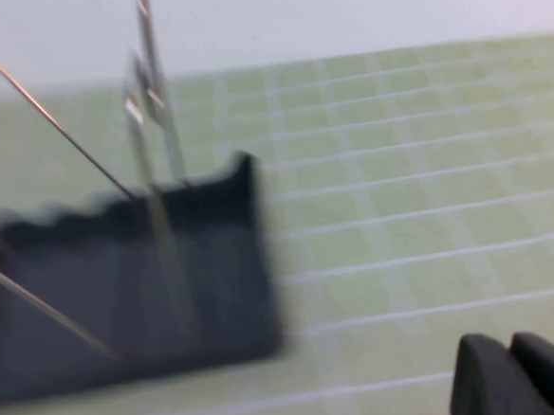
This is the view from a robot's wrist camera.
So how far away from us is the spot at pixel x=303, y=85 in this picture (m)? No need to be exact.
About 0.58m from the camera.
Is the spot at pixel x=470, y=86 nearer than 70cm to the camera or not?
yes
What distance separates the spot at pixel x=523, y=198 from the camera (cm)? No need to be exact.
I'd say 41cm.
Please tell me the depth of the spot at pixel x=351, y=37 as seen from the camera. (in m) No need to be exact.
0.61m or so.
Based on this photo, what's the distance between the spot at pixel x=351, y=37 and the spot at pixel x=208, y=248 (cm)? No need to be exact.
Best guess: 31cm.
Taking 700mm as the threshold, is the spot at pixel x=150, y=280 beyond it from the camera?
no
